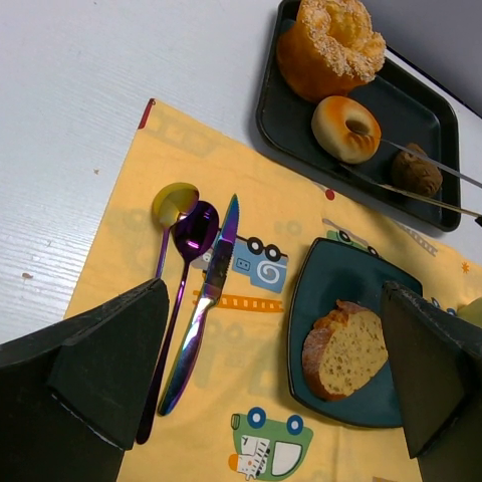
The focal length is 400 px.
Q: If this photo were rotated 180 degrees, which side would the plate seen at 341,271 be on, right or left?
A: left
Q: Turned upside down by a half turn, would the image show the tray seen at 411,112 in its left half?
A: yes
Q: Suppose the robot wants the donut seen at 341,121 to leave its view as fast as possible. Should it rotate the camera left or right?
A: left
